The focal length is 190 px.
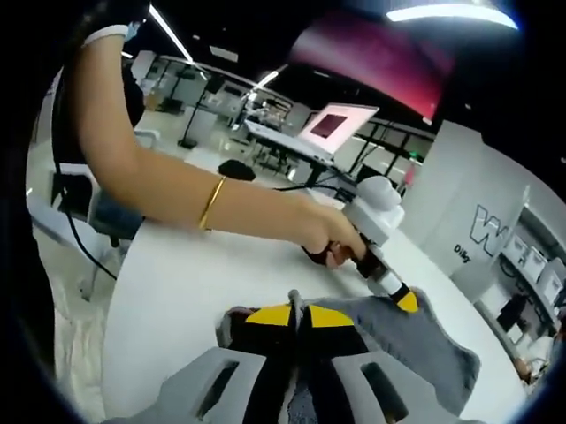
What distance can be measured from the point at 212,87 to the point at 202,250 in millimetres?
3559

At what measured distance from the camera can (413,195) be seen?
2397mm

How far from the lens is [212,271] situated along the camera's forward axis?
0.17 m

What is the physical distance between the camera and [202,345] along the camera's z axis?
0.327 ft

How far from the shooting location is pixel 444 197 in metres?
2.00

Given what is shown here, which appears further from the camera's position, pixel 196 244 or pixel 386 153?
pixel 386 153

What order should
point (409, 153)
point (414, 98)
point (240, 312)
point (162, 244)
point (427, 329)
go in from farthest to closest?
point (409, 153), point (414, 98), point (427, 329), point (162, 244), point (240, 312)

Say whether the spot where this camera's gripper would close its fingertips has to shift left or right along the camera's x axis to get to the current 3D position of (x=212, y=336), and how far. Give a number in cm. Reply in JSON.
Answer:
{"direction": "left", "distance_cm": 7.2}

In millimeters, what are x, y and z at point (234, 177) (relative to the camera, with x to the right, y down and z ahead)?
(-135, -96, 410)

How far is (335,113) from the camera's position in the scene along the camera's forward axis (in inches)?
25.56

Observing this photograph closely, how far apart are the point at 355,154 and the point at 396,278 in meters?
4.77

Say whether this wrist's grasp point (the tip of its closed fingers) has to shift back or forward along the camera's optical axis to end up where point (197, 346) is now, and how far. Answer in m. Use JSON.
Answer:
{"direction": "back", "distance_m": 0.031}

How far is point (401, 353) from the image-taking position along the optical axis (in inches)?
6.02

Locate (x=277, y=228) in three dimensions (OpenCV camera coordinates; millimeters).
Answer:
(-17, 9, 198)

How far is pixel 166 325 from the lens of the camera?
97 mm

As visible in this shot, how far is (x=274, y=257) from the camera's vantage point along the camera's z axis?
243mm

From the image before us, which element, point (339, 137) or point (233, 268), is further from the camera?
point (339, 137)

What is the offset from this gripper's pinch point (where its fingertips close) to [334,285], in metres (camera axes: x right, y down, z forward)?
(0.047, 0.038, 0.121)

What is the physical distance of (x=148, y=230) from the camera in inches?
6.38

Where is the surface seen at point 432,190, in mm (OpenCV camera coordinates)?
(2022, -426, 2153)

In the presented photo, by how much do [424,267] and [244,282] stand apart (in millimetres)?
747

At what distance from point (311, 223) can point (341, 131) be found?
47.9 cm

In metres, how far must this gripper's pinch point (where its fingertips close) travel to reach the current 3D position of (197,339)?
0.09

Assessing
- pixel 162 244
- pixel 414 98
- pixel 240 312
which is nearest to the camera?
pixel 240 312

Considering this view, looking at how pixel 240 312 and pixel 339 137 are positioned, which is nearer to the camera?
pixel 240 312

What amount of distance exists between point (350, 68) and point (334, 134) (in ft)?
0.88

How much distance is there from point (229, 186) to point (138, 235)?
11.6 centimetres
